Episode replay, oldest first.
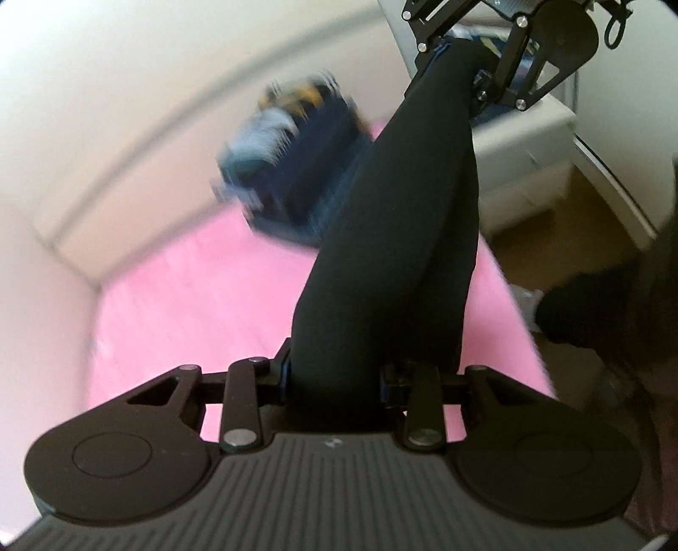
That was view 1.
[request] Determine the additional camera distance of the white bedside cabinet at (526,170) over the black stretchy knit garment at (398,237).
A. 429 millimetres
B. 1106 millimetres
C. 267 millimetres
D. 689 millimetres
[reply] D.
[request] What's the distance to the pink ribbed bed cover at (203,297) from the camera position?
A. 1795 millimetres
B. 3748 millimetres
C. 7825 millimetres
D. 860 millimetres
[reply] D.
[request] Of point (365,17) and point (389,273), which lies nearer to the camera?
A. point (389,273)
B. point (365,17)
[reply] A.
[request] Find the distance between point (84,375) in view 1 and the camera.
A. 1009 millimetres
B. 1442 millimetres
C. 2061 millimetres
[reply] A.
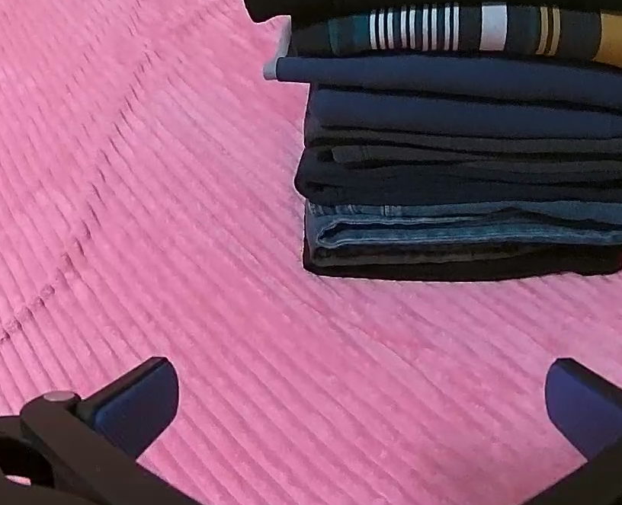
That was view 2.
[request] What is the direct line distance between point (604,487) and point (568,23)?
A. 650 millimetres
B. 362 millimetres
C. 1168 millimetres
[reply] B.
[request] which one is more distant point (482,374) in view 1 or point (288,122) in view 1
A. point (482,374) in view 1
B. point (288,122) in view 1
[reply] B.
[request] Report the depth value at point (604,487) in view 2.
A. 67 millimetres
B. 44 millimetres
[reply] A.
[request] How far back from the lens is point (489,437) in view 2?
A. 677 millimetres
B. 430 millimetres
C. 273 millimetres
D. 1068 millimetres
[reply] B.
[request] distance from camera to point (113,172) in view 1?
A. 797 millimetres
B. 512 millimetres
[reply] A.
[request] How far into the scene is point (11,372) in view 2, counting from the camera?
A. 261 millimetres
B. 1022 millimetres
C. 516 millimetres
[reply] C.
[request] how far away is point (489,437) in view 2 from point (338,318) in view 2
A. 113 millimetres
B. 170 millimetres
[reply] B.
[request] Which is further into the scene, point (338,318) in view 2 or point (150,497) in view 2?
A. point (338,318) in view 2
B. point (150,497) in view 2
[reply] A.
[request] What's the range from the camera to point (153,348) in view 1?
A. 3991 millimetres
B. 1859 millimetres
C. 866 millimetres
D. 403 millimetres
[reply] C.
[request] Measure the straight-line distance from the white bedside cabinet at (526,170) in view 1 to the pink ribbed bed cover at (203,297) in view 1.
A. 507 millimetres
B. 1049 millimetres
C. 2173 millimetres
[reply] B.
